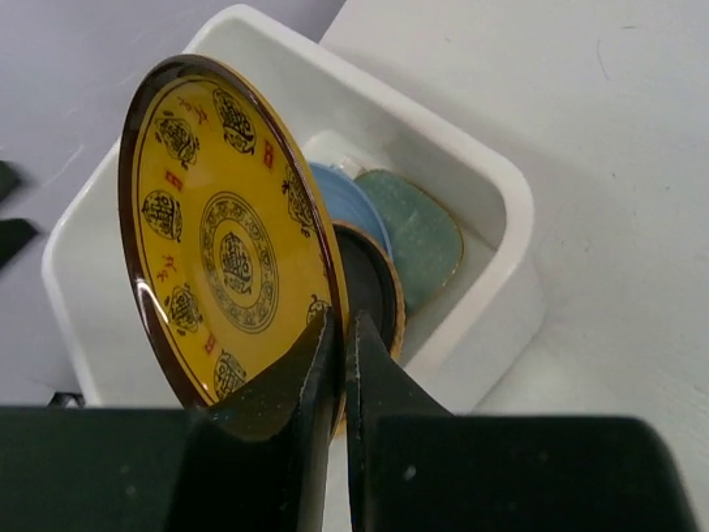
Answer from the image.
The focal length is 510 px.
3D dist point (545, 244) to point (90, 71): 45.2 cm.
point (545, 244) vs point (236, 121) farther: Point (545, 244).
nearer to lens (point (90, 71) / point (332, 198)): Point (332, 198).
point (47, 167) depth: 51.4 cm.
